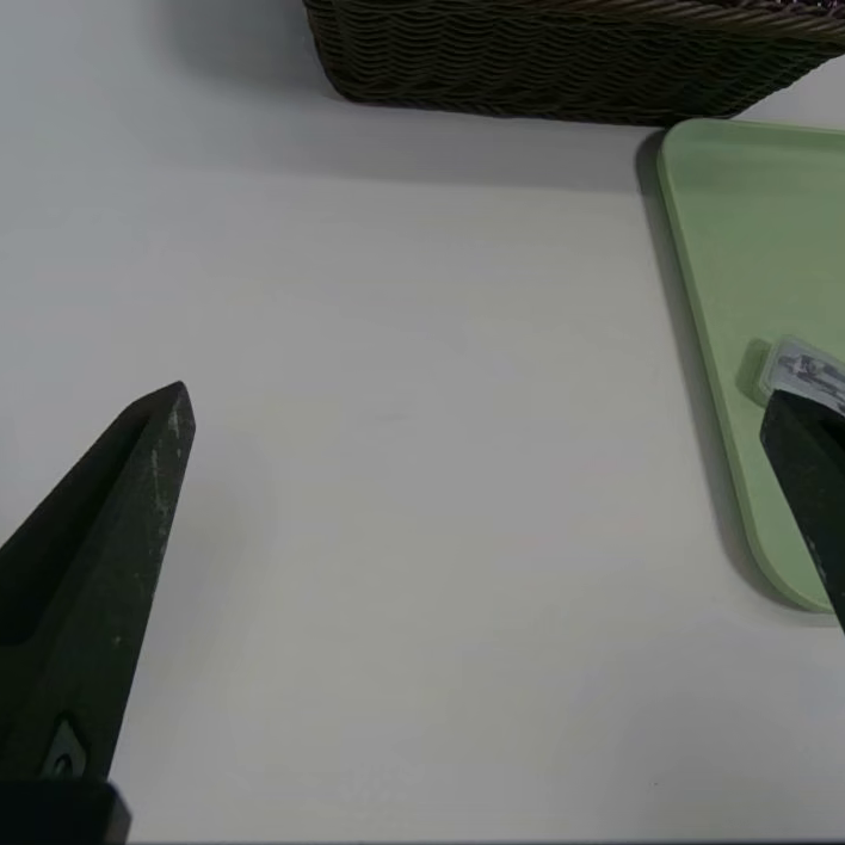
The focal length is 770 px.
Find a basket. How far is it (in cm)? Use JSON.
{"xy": [599, 61], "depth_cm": 35.9}
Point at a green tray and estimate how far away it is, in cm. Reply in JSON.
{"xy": [822, 216], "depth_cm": 41.4}
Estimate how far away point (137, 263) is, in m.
0.334
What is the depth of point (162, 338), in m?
0.321
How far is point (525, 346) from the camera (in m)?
0.350
